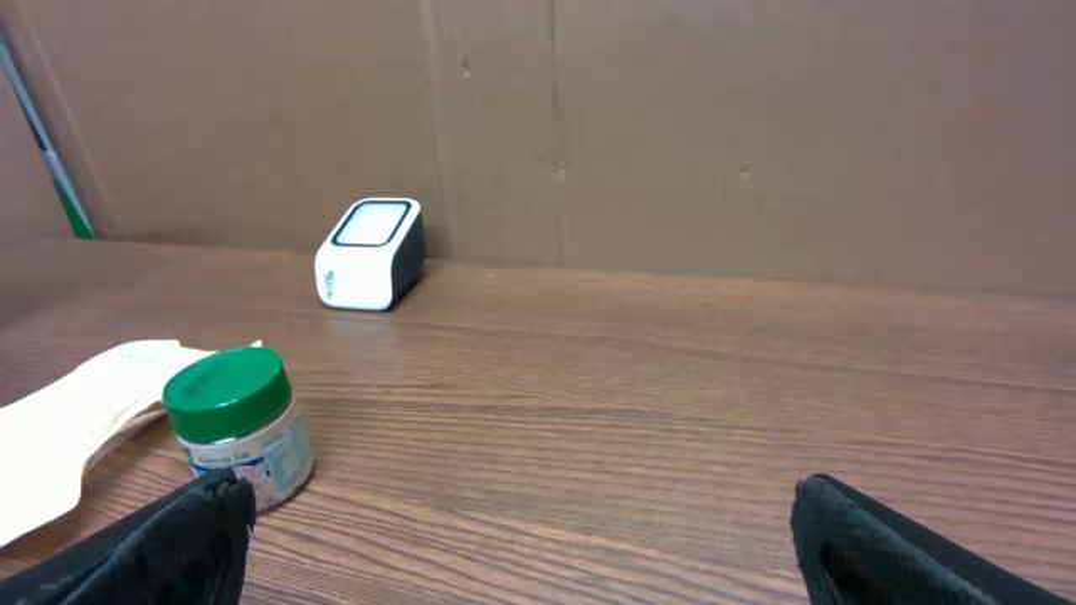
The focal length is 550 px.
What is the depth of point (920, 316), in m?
0.499
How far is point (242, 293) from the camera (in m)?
0.639
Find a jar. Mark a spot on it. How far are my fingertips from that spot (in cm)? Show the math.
Where the fingertips would meet: at (532, 500), depth ≈ 9.5 cm
Jar: at (232, 410), depth ≈ 29.9 cm
Ahead = object depth - fingertip depth = 29.9 - 9.5 = 20.4 cm
Right of the fingertips ≈ -16.6 cm
Down from the fingertips ≈ 2.6 cm
Straight-line distance = sqrt(ahead^2 + right^2 + down^2) = sqrt(20.4^2 + (-16.6)^2 + 2.6^2) = 26.4 cm
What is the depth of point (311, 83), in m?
0.657
